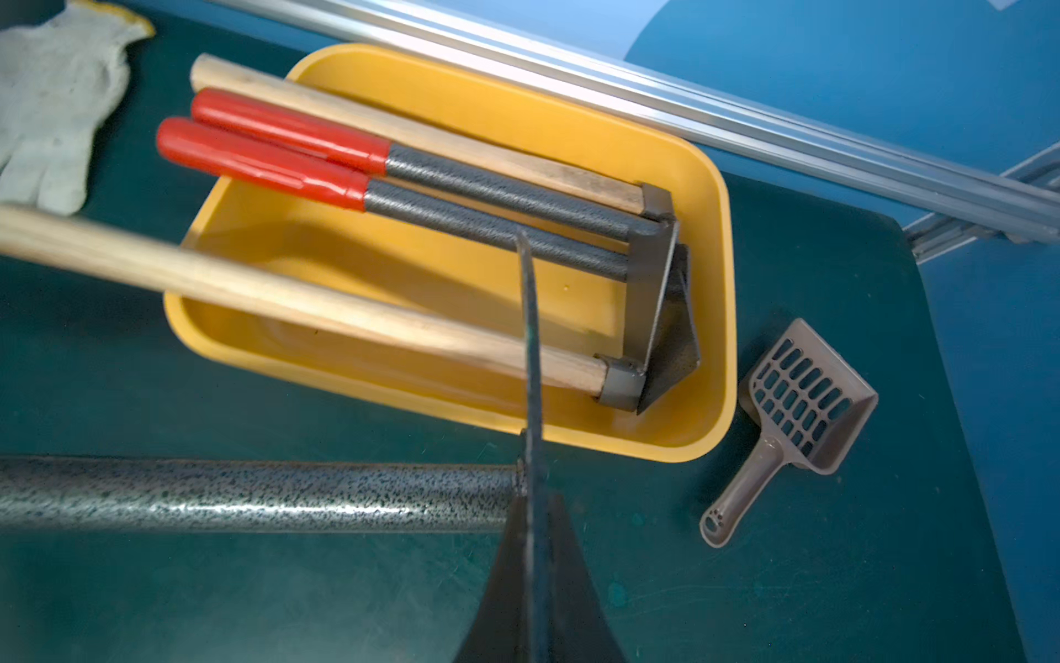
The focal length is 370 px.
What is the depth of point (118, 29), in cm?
34.4
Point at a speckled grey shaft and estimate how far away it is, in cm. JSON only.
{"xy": [399, 203], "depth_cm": 25.4}
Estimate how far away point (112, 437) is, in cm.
24.2
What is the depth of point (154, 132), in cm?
32.2
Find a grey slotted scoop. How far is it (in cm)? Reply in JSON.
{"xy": [807, 399], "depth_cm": 32.8}
